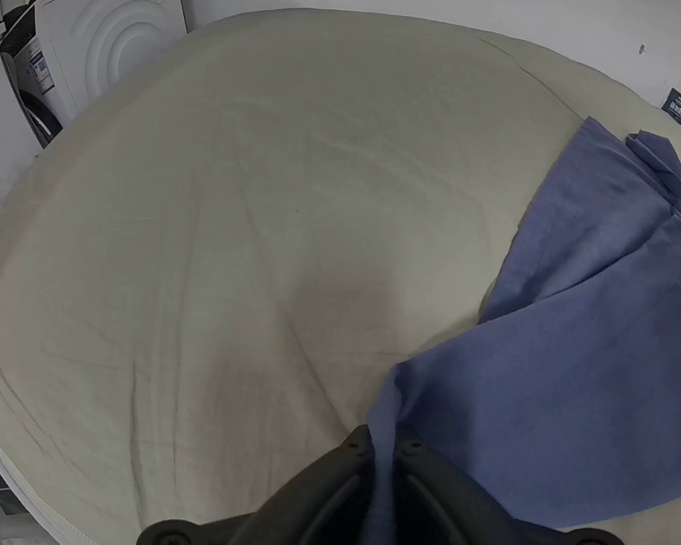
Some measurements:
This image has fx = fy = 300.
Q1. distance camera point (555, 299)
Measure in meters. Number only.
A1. 0.13

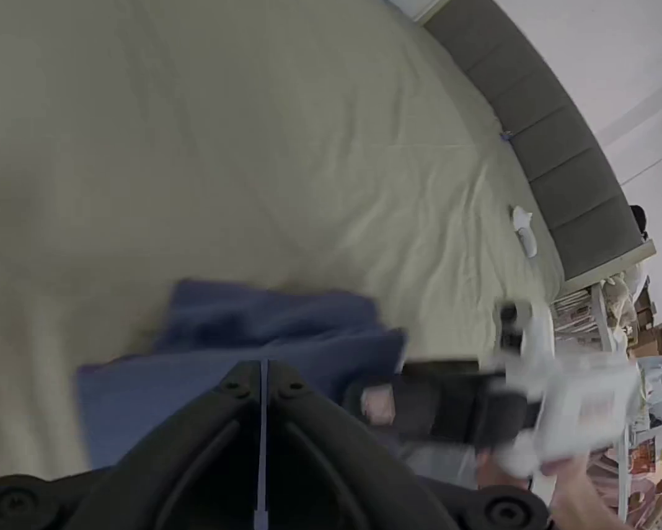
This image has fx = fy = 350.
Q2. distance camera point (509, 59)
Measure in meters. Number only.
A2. 1.00

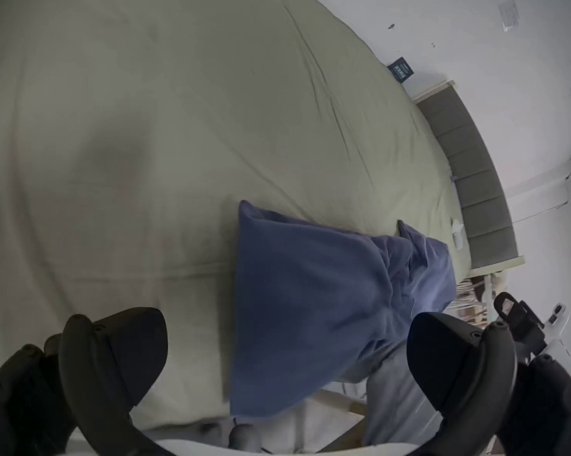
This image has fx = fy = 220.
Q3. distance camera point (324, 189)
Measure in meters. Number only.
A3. 0.21

